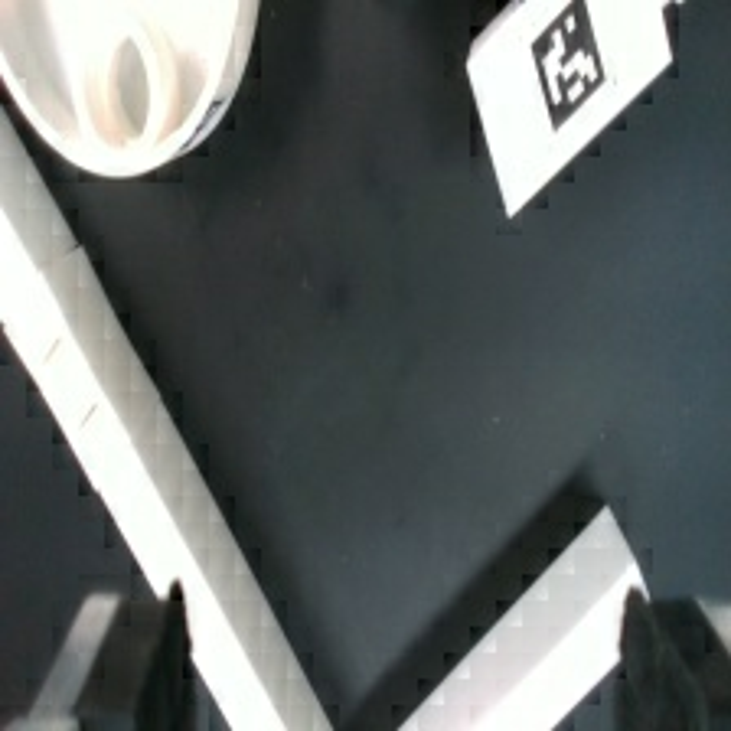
(1) Answer this for the image: point (465, 572) closer to the camera than the white tagged block located at (589, 83)? Answer yes or no.
Solution: No
(2) Answer this for the image: point (471, 194) closer to the camera than point (305, 585)? Answer yes or no.
Solution: Yes
(3) distance from camera to point (562, 184)?
Solution: 221 mm
(4) From point (471, 194), how far is the white tagged block located at (589, 83)?
Solution: 54 mm
(5) What's the camera depth reading for point (265, 608)?
Solution: 255 mm
(6) Point (272, 223) to point (265, 608), how far?
Solution: 107 mm
(7) Range to point (272, 223)?
Solution: 225 mm
(8) What's the as-the-crow-flies distance from point (582, 357) to point (305, 585)?
Solution: 146 mm
